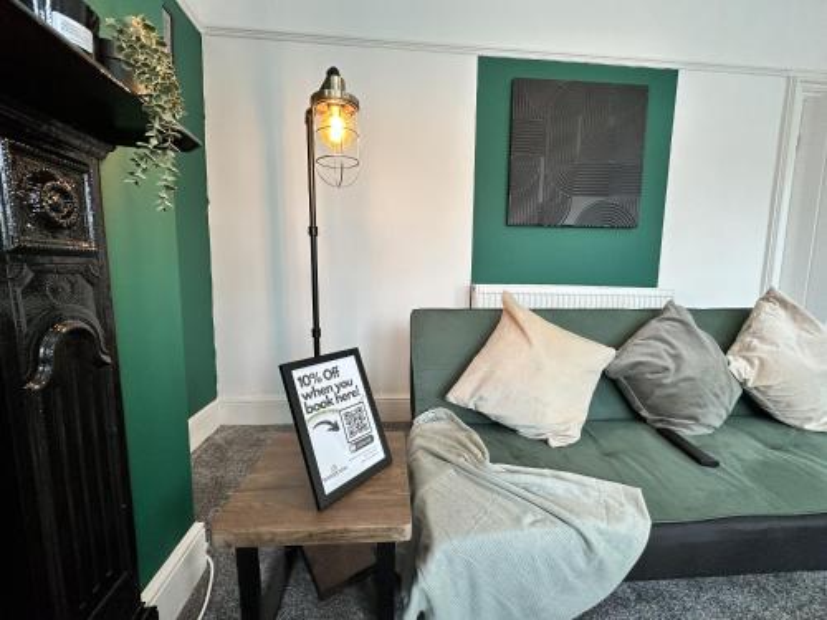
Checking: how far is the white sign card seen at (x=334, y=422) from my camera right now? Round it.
0.98 m.
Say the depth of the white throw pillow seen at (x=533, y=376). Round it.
1.33 m.
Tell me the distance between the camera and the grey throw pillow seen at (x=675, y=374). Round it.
1.37 m.
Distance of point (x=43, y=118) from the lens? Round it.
0.73 m.
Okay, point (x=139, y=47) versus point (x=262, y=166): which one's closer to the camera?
Point (x=139, y=47).
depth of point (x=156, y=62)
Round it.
0.82 m.
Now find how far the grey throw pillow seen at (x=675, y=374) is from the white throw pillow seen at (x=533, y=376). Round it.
0.43 m.
